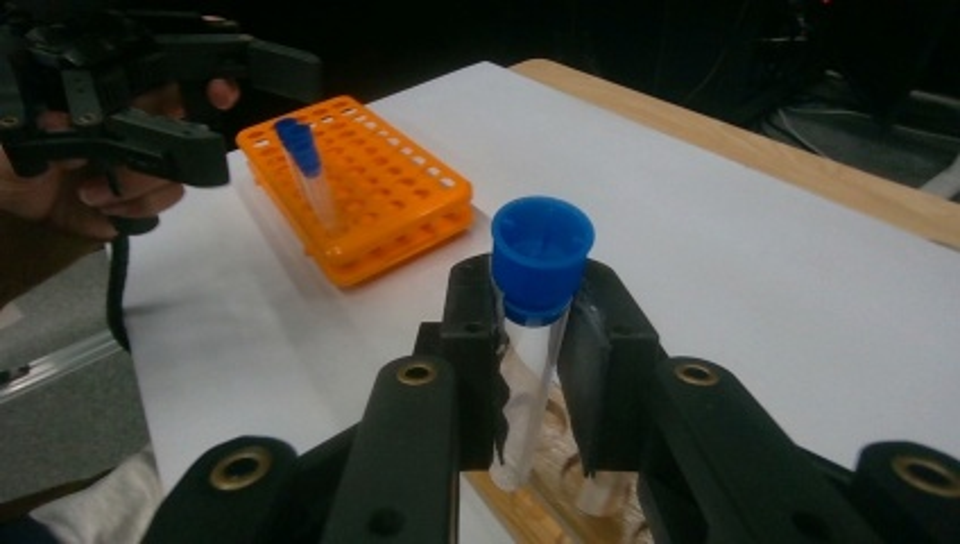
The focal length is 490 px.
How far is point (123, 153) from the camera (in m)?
0.185
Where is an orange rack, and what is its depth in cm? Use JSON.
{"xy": [401, 196], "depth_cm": 37.2}
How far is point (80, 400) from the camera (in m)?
1.158
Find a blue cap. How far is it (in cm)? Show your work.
Position in the image: (542, 227)
Edges: (543, 198), (543, 323)
Span in pixels = 323 − 198 = 125 px
Real span ≈ 1.8 cm
Depth = focal length × real span ÷ span in pixels = 490 × 1.8 ÷ 125 = 7.1 cm
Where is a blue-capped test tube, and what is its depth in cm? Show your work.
Position in the image: (295, 132)
Edges: (288, 118), (337, 230)
Span in pixels = √((337 − 288)² + (230 − 118)²) = 122 px
Real span ≈ 8.0 cm
Depth = focal length × real span ÷ span in pixels = 490 × 8.0 ÷ 122 = 32.1 cm
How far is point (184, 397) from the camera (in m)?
0.311
